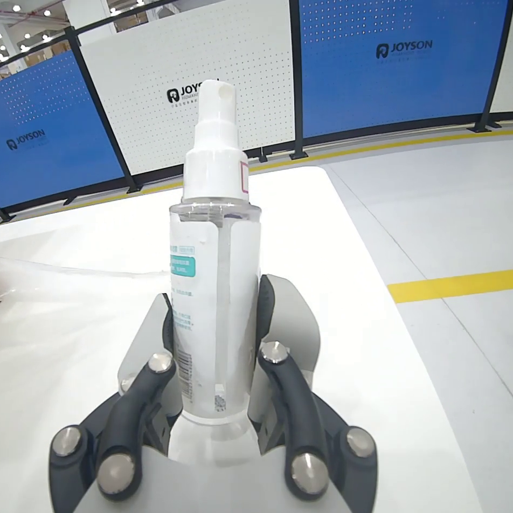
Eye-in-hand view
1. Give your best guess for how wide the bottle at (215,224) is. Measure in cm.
A grasp on the bottle at (215,224) requires a jaw opening of about 3.5 cm.
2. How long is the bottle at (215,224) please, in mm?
At its longest, the bottle at (215,224) measures roughly 140 mm.
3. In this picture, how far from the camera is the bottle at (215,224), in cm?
The range from the camera to the bottle at (215,224) is 9.3 cm.
